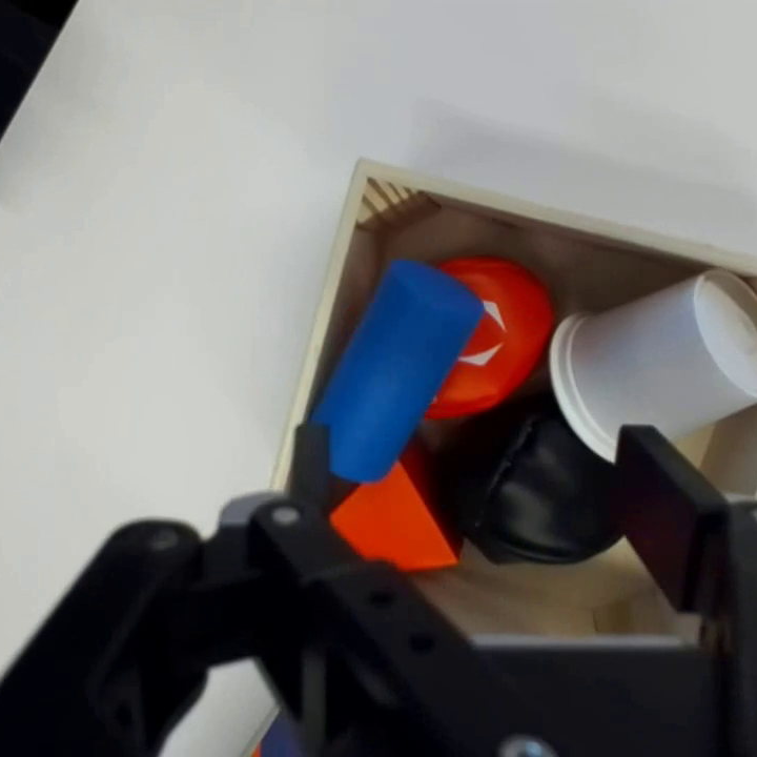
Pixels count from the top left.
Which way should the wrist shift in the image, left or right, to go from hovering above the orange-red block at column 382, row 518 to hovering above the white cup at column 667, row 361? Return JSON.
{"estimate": "right"}

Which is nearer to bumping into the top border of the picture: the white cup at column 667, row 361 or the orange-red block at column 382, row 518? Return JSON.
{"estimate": "the white cup"}

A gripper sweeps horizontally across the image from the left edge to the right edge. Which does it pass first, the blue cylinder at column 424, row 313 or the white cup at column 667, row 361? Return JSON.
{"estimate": "the blue cylinder"}

